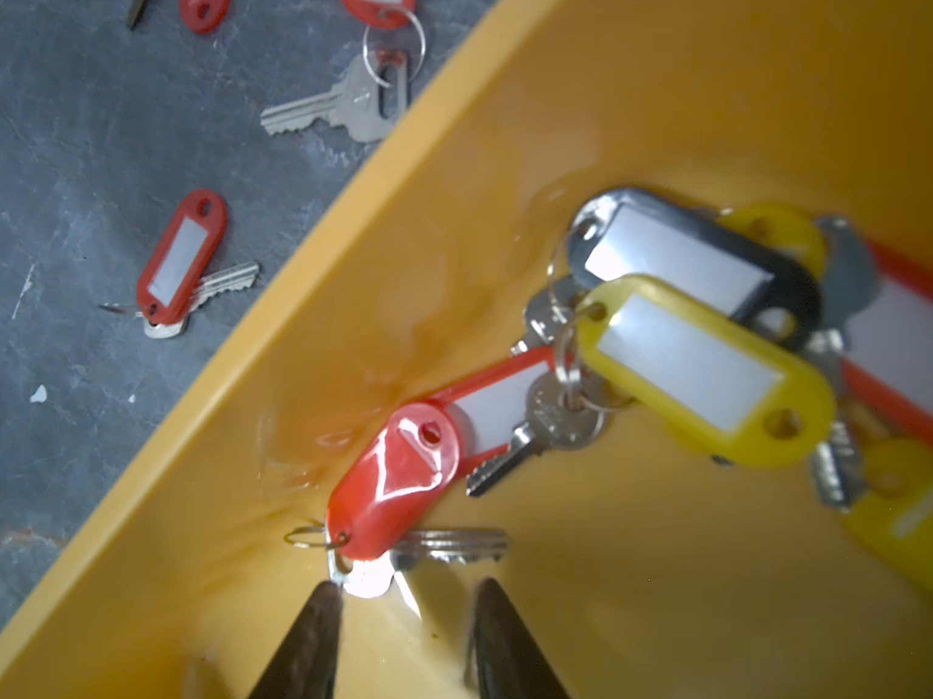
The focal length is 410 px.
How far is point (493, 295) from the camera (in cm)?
9.8
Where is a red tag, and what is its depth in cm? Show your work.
Location: (400, 475)
Edges: (341, 553), (447, 415)
Size in the image = √((447 − 341)² + (553 − 415)²) = 174 px
Physical size ≈ 4.6 cm
Depth = focal length × physical size ÷ size in the image = 410 × 4.6 ÷ 174 = 10.8 cm
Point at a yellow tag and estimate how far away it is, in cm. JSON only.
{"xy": [746, 396], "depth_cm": 7.6}
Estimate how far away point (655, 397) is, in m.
0.08
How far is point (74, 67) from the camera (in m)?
0.17
